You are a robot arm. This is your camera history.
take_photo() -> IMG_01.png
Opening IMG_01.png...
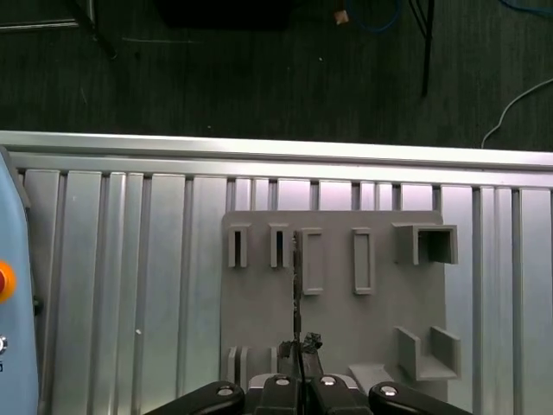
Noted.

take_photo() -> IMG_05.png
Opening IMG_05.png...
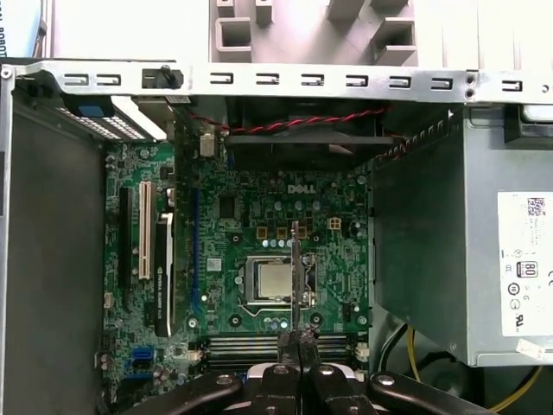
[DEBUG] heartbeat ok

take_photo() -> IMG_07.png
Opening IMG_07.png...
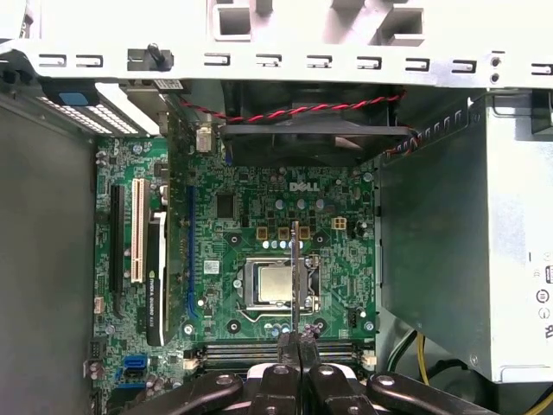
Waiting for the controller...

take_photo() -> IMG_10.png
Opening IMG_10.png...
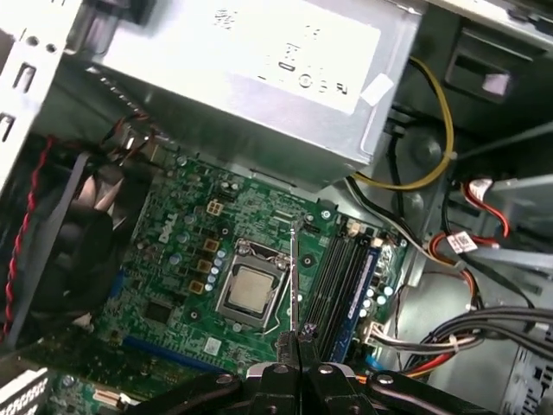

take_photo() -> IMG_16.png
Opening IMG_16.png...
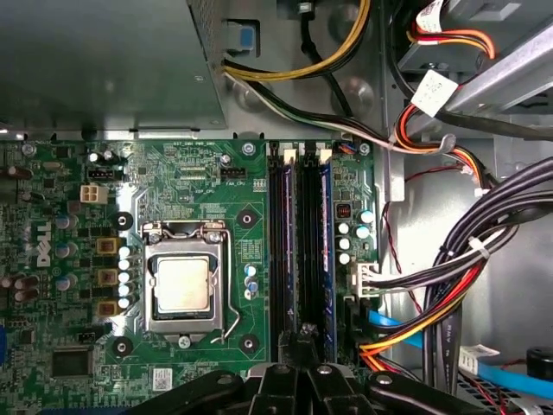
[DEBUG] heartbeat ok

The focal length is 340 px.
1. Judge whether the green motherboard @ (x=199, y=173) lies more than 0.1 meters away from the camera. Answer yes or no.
Yes
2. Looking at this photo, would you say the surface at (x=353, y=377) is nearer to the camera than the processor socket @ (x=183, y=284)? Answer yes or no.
Yes
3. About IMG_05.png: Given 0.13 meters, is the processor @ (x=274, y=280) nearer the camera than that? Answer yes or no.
No
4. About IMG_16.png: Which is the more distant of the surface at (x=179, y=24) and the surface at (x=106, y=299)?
The surface at (x=106, y=299) is the farther one.
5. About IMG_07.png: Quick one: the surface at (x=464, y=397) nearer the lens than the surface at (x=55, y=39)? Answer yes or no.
No
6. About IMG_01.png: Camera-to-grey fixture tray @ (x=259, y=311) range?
0.310 meters or so.
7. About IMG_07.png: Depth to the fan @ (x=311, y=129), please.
Estimated at 0.161 meters.
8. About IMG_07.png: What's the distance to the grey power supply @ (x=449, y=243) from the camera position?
Looks like 0.201 meters.
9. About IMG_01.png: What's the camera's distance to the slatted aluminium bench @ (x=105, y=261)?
The depth is 0.313 meters.
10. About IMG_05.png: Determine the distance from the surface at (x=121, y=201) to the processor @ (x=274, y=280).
I get 0.156 meters.
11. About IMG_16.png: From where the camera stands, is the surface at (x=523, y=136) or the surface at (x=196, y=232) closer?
The closer one is the surface at (x=523, y=136).
